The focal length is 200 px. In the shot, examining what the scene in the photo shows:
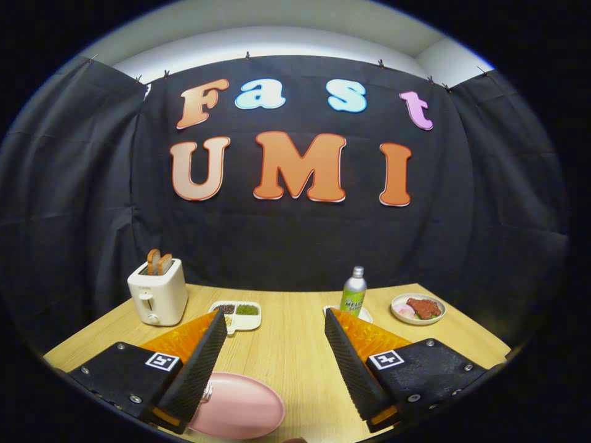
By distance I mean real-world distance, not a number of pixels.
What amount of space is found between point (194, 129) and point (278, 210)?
0.586 metres

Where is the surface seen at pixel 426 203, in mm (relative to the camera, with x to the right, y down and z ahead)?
(580, -97, 755)

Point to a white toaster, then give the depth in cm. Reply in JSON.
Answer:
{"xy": [157, 298], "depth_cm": 38.4}

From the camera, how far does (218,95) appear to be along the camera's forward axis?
716 mm

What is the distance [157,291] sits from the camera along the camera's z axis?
38.3cm

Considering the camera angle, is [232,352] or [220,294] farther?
[220,294]

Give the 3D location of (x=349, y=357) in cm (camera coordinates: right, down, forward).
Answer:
(3.0, 7.9, 7.8)

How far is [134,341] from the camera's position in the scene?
0.286 metres

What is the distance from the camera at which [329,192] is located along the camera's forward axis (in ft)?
2.512

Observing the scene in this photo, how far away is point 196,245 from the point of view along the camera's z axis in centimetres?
83.8

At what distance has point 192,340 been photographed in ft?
0.279

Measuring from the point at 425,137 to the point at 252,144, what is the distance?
778 mm

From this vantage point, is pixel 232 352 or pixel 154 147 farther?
pixel 154 147

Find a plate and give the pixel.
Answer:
(241, 409)

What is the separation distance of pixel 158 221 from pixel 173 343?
3.173 ft

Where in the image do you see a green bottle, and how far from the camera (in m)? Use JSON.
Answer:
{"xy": [353, 292], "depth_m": 0.474}

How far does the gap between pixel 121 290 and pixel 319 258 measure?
1.007 m

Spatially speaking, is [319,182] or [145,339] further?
[319,182]

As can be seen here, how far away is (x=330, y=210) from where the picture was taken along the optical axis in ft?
2.553

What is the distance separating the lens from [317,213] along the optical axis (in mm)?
782

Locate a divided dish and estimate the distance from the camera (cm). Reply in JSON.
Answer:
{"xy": [241, 313], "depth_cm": 52.2}

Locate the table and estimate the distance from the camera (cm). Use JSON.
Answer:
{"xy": [289, 351], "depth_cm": 38.2}
